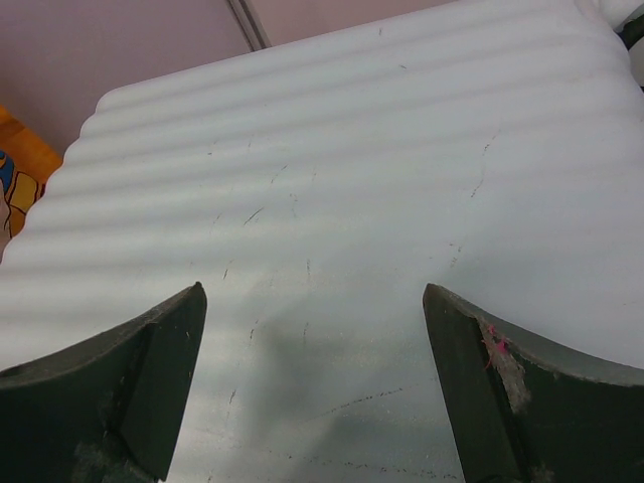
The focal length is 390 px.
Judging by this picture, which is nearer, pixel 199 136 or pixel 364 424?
pixel 364 424

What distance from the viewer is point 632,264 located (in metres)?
0.13

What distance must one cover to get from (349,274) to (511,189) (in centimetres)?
7.7

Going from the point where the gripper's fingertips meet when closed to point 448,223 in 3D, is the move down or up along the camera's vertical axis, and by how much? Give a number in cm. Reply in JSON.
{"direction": "up", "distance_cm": 2.9}

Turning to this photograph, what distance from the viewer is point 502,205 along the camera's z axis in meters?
0.16

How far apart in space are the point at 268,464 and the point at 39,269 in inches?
7.78

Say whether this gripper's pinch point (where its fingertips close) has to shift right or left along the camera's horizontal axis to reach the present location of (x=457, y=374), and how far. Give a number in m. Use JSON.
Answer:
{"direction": "right", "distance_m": 0.043}

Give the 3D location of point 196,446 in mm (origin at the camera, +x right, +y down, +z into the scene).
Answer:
(-47, 78, 150)

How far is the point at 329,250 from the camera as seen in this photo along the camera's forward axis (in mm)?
180

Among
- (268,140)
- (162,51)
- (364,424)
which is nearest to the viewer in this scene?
(364,424)

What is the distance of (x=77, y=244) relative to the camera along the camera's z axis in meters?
0.24

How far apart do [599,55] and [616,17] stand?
7.0cm

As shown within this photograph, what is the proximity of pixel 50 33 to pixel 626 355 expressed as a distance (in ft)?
2.23

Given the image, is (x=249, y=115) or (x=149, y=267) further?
(x=249, y=115)

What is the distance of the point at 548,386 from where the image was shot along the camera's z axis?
0.07 meters

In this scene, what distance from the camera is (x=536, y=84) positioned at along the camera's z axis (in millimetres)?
193

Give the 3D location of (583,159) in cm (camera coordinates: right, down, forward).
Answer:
(10.9, -3.5, 16.2)

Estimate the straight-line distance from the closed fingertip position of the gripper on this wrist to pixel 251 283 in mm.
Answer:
47

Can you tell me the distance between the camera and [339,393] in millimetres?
144

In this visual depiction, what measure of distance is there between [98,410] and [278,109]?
0.21 metres

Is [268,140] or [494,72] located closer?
[494,72]

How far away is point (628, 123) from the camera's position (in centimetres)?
16.8

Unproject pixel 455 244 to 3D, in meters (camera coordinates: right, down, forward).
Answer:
(0.055, 0.001, 0.161)

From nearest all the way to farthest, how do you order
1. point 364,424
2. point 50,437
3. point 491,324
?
point 50,437, point 491,324, point 364,424

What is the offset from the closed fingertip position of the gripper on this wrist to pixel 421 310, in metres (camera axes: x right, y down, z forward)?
(0.040, 0.005, 0.001)

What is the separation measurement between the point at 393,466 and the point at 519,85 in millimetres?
184

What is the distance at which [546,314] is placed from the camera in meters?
0.14
